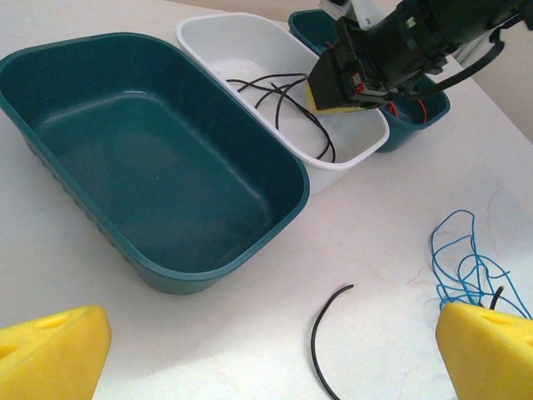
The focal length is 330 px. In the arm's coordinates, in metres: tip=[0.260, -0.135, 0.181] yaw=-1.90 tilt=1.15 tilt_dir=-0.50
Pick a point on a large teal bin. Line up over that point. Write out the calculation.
Large teal bin: at (166, 167)
Going straight down, the gripper lands at: (187, 397)
Gap right in the picture: about -0.049 m
Gap up in the picture: about 0.188 m
Picture right, in the arm's axes = (cos(yaw), sin(yaw)) = (cos(-1.90), sin(-1.90)) = (-0.323, -0.946)
Picture up, in the arm's axes = (-sin(yaw), cos(yaw)) = (0.946, -0.323)
Move = gap right * picture right + gap up * picture up = -0.049 * (-0.323, -0.946) + 0.188 * (0.946, -0.323) = (0.194, -0.014) m
Goal = tip + move = (0.260, -0.135) + (0.194, -0.014) = (0.454, -0.149) m
Distance to move = sqrt(0.194^2 + (-0.014)^2) = 0.195 m
Lined up before moving (within 0.02 m)? 0.195 >= 0.02, so no
